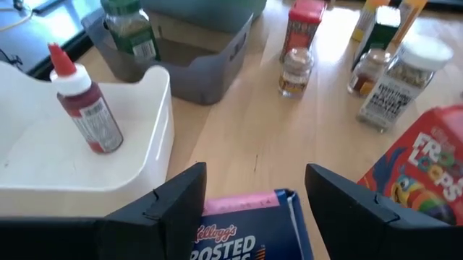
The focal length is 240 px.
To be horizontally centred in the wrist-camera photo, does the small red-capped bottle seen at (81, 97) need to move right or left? right
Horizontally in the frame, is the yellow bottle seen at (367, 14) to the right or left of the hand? right
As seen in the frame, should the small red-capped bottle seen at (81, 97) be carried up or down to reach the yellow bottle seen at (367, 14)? up
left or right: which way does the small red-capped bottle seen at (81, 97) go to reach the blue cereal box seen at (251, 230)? right
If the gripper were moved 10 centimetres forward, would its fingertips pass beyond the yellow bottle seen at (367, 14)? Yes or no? no
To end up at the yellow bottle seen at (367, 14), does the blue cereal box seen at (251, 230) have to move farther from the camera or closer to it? farther
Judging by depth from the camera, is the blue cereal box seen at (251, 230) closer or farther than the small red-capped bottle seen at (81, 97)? closer
